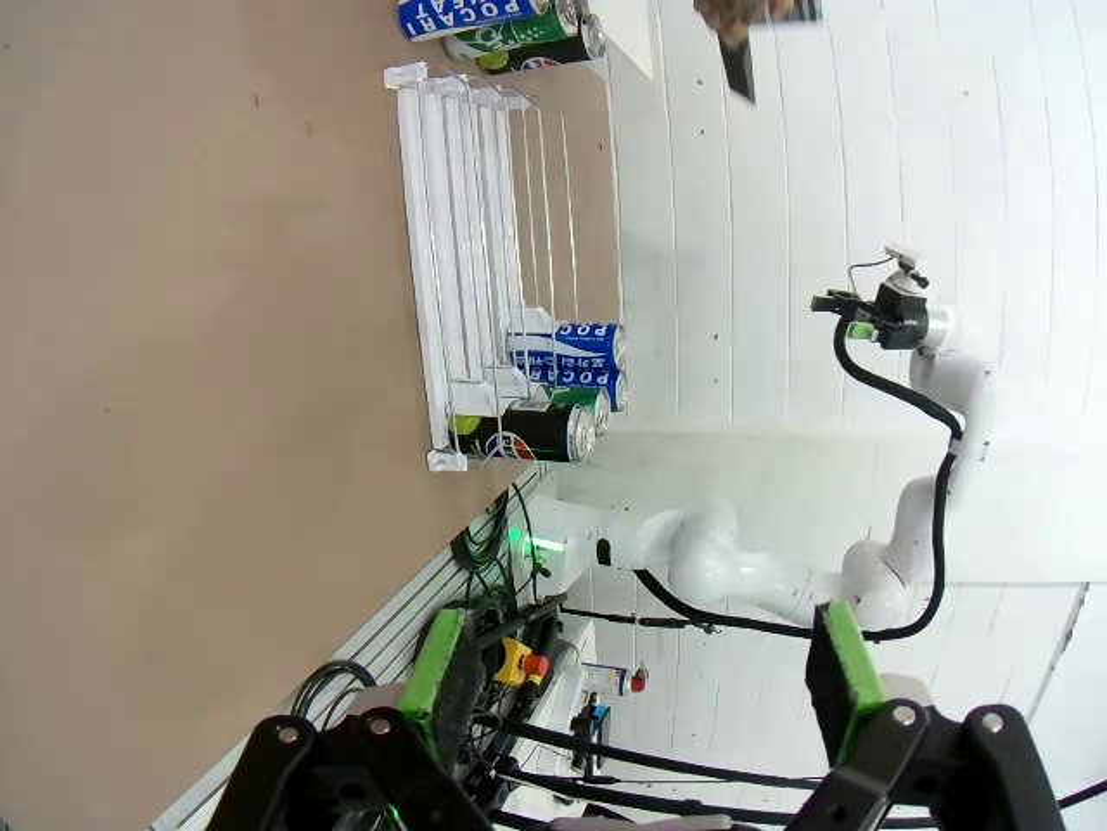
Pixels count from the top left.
How wide should I open the fingers to get around the black can @ (543, 431)?
Around 2.0 in across.
Distance from the black can @ (543, 431) to the white rack @ (455, 116)?
About 13.1 in, straight-line.
Give the true size of the black can @ (543, 431) along its longest axis.
5.3 in, roughly.
Give me the range from the camera to the black can @ (543, 431).
That's 22.2 in.
